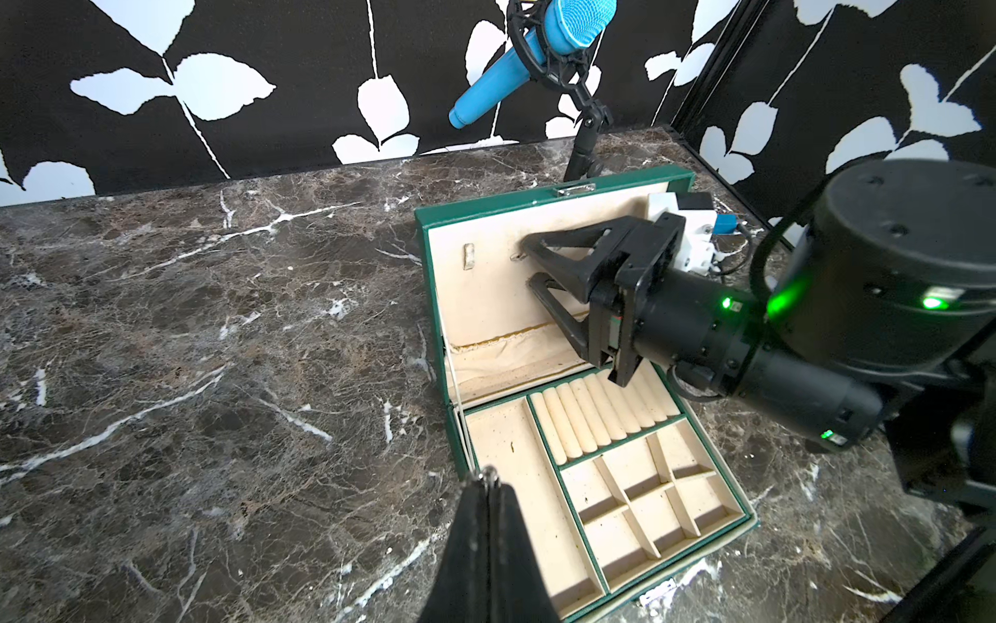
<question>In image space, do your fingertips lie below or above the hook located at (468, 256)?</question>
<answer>Below.</answer>
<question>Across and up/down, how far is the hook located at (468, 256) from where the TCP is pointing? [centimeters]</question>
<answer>Left by 1.5 cm, up by 0.1 cm.</answer>
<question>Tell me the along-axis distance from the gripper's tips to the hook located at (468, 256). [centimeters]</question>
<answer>Around 17.9 cm.</answer>
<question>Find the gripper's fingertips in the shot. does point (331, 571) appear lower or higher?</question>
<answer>Lower.</answer>
